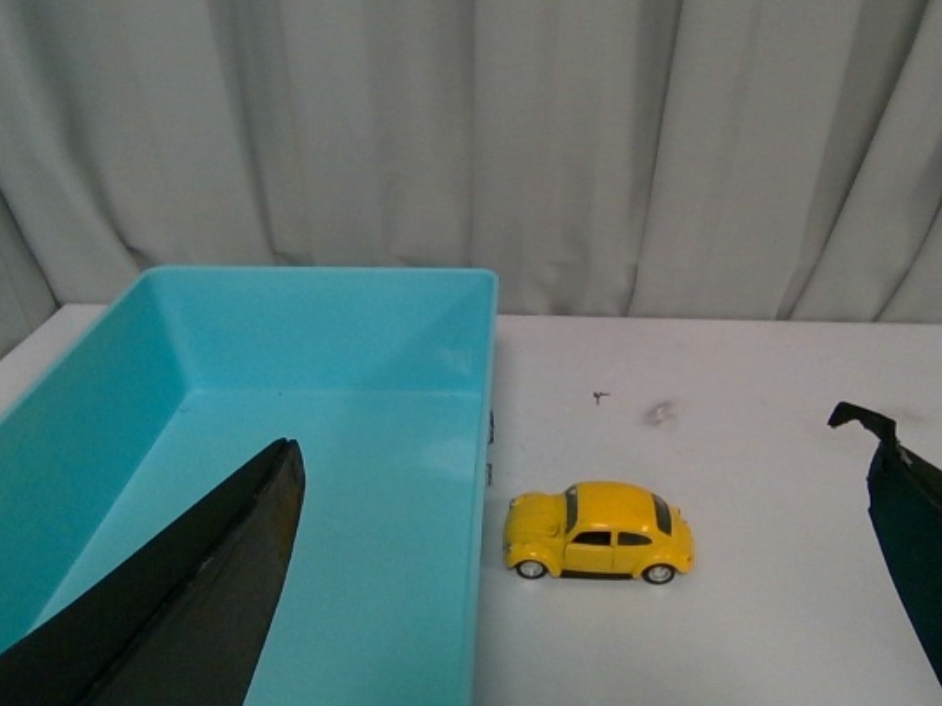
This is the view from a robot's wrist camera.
Q1. Am I, at my fingertips, closer than 40 cm to the car at (600, 530)? Answer yes or no.
A1. yes

